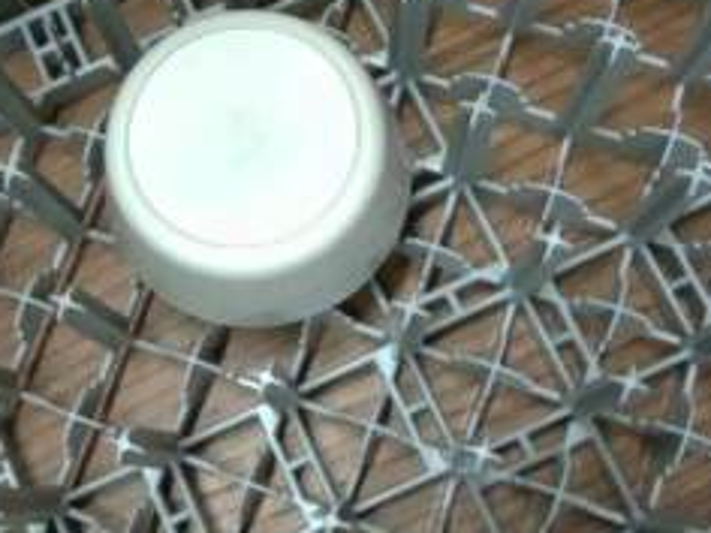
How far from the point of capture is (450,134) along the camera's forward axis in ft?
1.403

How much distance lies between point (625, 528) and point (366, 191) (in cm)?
16.7

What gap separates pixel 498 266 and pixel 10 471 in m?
0.217

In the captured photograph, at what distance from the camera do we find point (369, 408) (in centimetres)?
39.9

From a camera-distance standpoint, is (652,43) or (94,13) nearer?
(94,13)

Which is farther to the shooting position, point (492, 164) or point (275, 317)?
point (492, 164)

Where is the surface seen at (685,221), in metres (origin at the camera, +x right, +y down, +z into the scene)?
(0.134, -0.018, 0.415)

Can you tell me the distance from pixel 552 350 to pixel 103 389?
0.607ft

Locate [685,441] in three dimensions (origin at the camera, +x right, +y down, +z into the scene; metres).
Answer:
(0.126, 0.068, 0.386)

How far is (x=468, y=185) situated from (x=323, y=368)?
0.319 ft

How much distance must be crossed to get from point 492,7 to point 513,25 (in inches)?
0.80

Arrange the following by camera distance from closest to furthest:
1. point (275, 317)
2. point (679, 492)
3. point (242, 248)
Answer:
point (242, 248) → point (275, 317) → point (679, 492)

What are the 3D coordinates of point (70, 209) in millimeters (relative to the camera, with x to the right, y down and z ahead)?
(-120, -24, 404)

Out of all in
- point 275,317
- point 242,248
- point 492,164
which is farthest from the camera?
point 492,164

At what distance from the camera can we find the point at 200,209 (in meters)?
0.330

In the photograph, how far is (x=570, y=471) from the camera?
390 mm

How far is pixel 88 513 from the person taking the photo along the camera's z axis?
0.389 metres

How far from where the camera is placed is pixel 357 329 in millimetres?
401

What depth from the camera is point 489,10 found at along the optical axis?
0.429m

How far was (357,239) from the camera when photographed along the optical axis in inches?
13.48

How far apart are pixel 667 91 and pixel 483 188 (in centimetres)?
8.8

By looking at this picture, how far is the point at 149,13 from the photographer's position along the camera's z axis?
43.9cm

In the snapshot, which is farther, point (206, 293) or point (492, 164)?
point (492, 164)
